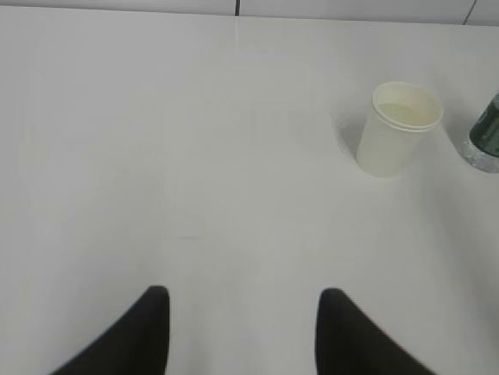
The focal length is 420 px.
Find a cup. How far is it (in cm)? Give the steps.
Location: (406, 111)
Endpoints: (370, 110), (416, 146)
Span in pixels = √((416 - 370)² + (146 - 110)²) = 58 px
Physical span ≈ 6.0 cm
Distance from the camera = focal length · physical span / span in pixels = 420 · 6.0 / 58 = 43.4 cm
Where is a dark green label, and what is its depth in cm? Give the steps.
Location: (492, 134)
Endpoints: (492, 100), (492, 155)
Span in pixels = 155 - 100 = 55 px
Physical span ≈ 5.9 cm
Distance from the camera = focal length · physical span / span in pixels = 420 · 5.9 / 55 = 45.1 cm
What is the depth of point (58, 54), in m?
0.559
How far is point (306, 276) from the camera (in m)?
0.385
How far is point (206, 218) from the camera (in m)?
0.415
